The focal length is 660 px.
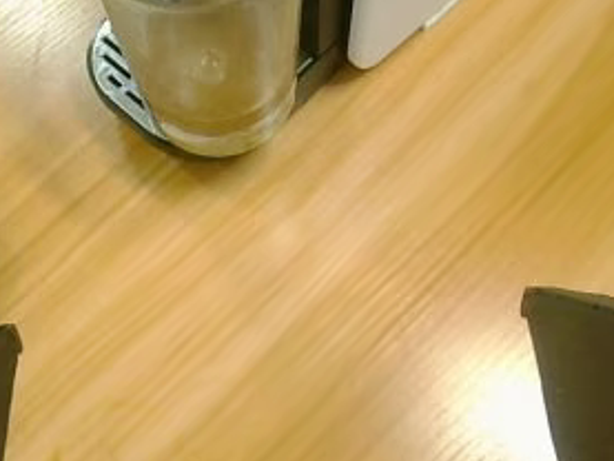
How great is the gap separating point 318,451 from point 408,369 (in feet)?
0.17

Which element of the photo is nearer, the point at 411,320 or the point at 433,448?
the point at 433,448

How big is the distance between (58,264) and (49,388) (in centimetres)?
5.6

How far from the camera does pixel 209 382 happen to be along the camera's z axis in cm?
26.5

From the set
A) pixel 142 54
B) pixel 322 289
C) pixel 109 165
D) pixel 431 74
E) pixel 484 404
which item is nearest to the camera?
pixel 142 54

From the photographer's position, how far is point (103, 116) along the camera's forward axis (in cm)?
32.1

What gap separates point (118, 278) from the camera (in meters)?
0.28

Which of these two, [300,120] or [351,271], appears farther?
[300,120]

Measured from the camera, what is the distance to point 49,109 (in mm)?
322

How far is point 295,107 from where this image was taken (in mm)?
324

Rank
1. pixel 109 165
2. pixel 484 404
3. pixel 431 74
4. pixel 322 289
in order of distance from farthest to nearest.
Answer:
pixel 431 74
pixel 109 165
pixel 322 289
pixel 484 404

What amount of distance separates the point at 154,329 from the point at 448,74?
18.3cm

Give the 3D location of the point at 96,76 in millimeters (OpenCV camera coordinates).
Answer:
(-91, -65, 301)

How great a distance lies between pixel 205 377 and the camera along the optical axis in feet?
0.87

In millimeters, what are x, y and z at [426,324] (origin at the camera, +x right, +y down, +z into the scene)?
(51, 40, 280)

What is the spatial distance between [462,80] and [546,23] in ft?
0.17

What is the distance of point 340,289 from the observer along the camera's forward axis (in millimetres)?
286

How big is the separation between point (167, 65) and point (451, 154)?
0.14 metres

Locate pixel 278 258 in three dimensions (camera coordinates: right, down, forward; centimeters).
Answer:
(-1.3, 1.2, 29.2)

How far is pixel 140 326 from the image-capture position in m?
0.28

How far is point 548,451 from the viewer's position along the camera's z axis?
0.26 meters

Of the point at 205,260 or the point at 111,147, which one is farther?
the point at 111,147

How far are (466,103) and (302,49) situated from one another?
81 mm
